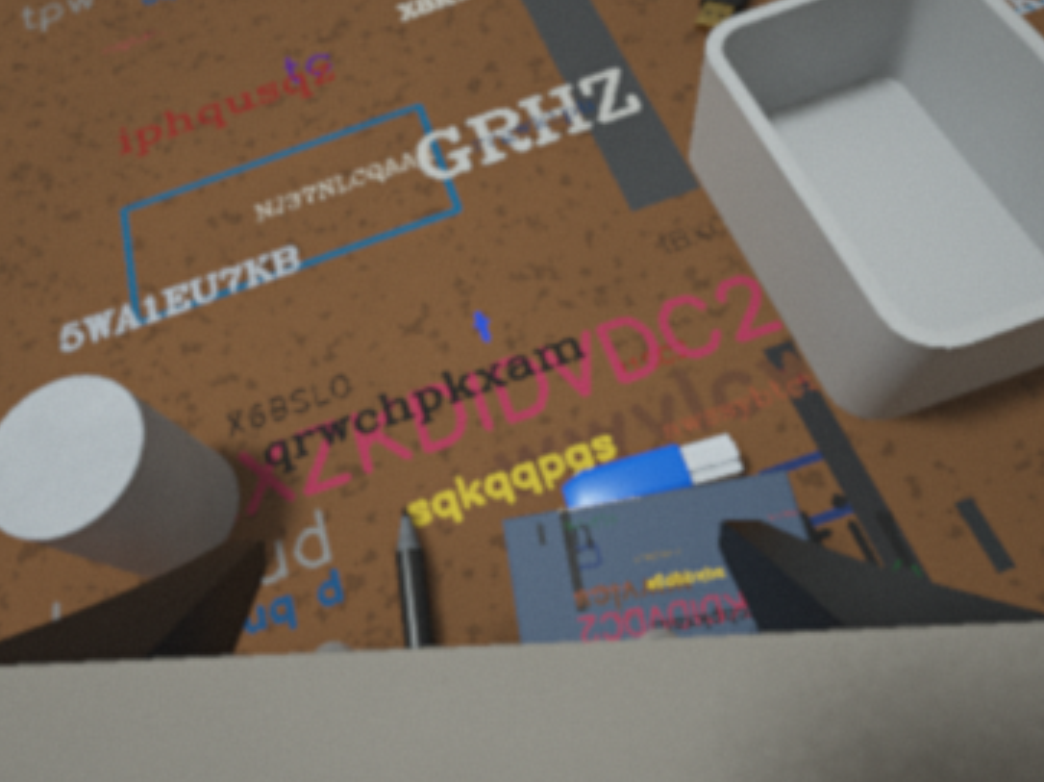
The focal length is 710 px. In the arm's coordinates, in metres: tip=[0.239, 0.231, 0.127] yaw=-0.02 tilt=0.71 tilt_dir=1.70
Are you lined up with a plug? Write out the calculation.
Plug: at (656, 471)
Spot straight below the gripper: (510, 573)
Offset right in the image ≈ 0.039 m
Offset up in the image ≈ 0.036 m
Image right, in the arm's axes = (cos(yaw), sin(yaw)) = (cos(-0.02), sin(-0.02)) = (1.000, -0.020)
Image up, in the arm's axes = (-sin(yaw), cos(yaw)) = (0.020, 1.000)
Move = offset right × image right + offset up × image up = 0.039 × (1.000, -0.020) + 0.036 × (0.020, 1.000) = (0.040, 0.035) m
Target = tip + move = (0.239, 0.231) + (0.040, 0.035) = (0.279, 0.266) m
Length of the move = √(0.040² + 0.035²) = 0.053 m
Lined up (within 0.02 m)? 0.053 ≥ 0.02, so no
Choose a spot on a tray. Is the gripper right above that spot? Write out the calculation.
Tray: at (930, 186)
Spot straight below the gripper: (510, 573)
Offset right in the image ≈ 0.143 m
Offset up in the image ≈ 0.131 m
Image right, in the arm's axes = (cos(yaw), sin(yaw)) = (cos(-0.02), sin(-0.02)) = (1.000, -0.020)
Image up, in the arm's axes = (-sin(yaw), cos(yaw)) = (0.020, 1.000)
Move = offset right × image right + offset up × image up = 0.143 × (1.000, -0.020) + 0.131 × (0.020, 1.000) = (0.146, 0.128) m
Target = tip + move = (0.239, 0.231) + (0.146, 0.128) = (0.385, 0.359) m
Length of the move = √(0.146² + 0.128²) = 0.194 m
Lined up (within 0.02 m)? 0.194 ≥ 0.02, so no
